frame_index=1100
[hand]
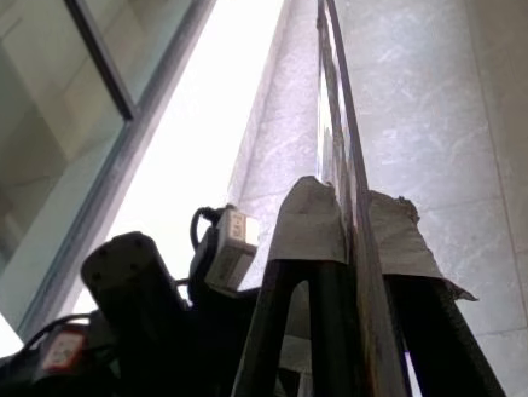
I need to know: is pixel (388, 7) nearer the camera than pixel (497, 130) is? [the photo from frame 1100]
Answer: no
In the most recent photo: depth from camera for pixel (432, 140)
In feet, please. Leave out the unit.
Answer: 9.5
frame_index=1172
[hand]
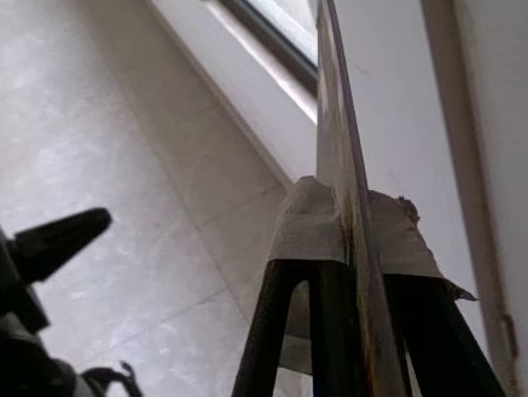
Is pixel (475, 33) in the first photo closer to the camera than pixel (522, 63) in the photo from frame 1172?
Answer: no
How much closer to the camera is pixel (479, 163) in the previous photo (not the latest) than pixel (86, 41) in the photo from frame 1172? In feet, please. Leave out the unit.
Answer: 2.9
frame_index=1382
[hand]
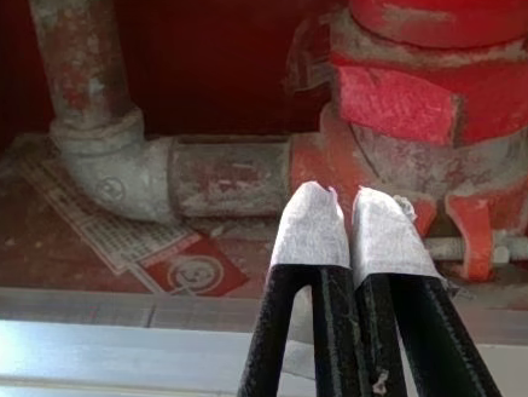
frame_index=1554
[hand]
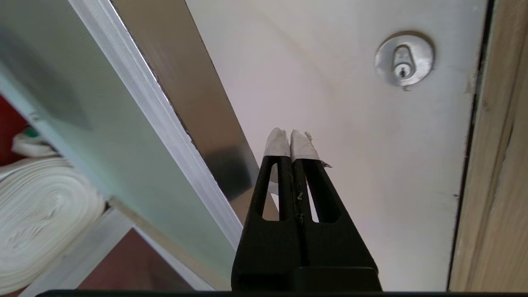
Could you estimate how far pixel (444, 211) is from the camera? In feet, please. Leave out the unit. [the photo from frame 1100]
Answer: 8.3
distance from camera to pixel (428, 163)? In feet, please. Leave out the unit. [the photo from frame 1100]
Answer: 9.2
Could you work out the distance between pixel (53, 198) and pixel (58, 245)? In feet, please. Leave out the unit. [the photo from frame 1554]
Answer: 0.3
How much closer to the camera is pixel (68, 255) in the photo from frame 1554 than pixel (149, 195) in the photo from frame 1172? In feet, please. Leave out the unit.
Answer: 6.6
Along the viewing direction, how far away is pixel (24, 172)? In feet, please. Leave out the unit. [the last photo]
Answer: 1.7
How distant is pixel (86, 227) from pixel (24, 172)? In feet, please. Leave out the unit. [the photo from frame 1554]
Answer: 0.6
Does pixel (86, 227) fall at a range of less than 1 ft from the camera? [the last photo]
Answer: no
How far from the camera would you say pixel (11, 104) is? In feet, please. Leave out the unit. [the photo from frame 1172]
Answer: 11.1
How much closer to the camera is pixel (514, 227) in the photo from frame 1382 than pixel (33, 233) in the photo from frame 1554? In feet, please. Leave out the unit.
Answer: 0.7
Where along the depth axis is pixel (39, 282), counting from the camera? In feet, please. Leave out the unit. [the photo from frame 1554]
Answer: 1.7
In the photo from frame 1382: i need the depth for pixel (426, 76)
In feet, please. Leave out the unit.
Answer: 0.9
